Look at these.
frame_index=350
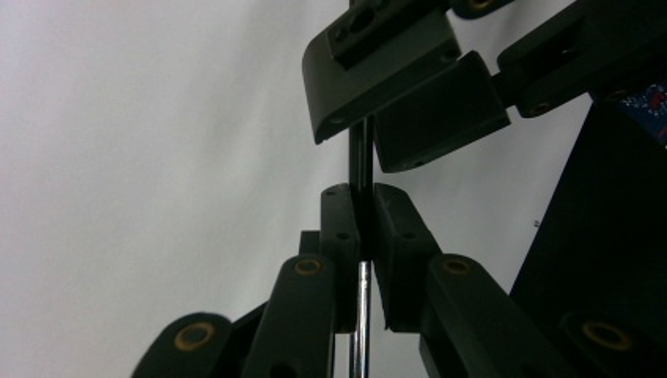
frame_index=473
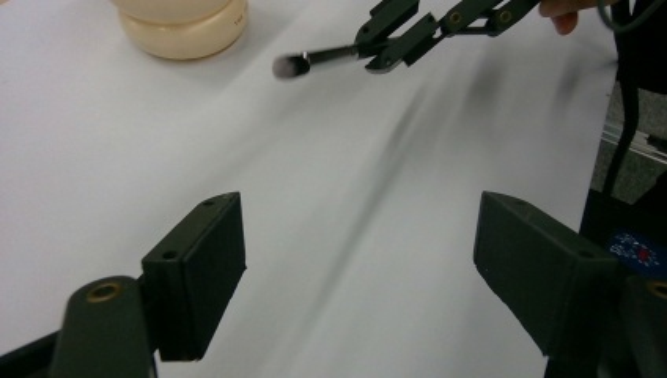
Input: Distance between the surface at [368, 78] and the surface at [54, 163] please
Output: 23.4 cm.
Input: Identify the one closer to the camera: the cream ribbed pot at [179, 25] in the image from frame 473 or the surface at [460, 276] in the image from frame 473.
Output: The surface at [460, 276] in the image from frame 473.
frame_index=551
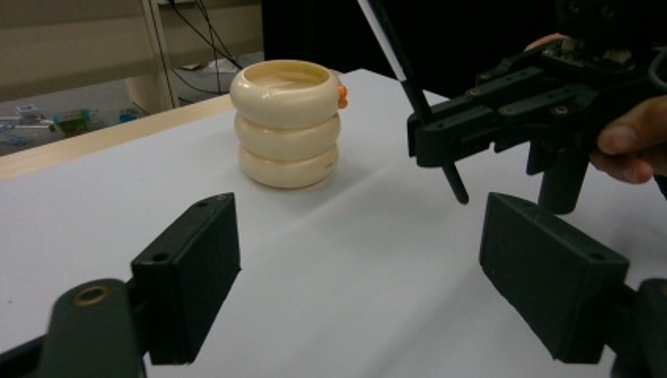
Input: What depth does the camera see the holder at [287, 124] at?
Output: 28.5 cm.
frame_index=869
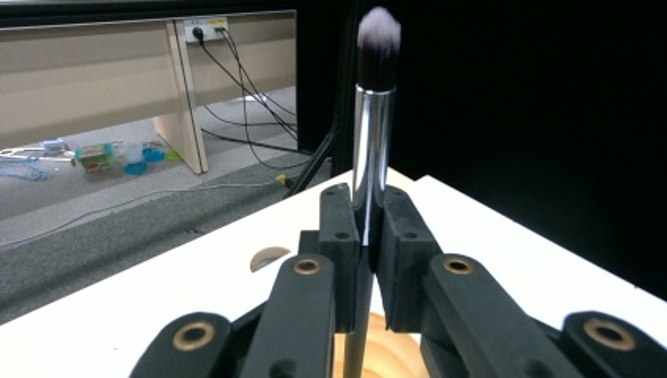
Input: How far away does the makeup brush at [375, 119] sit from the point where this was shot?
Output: 8.1 cm.
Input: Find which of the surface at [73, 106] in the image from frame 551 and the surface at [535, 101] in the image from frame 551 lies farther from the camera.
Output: The surface at [73, 106] in the image from frame 551.
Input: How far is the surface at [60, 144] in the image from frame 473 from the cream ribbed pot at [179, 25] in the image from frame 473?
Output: 11.8 cm.
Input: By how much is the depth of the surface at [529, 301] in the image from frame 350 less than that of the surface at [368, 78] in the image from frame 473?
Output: 10.7 cm.
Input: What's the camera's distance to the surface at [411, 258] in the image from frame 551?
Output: 27.1 cm.
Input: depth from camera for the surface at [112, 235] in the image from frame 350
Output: 15.5 cm.
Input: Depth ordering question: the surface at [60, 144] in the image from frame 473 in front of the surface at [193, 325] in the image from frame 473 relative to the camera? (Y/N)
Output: N.
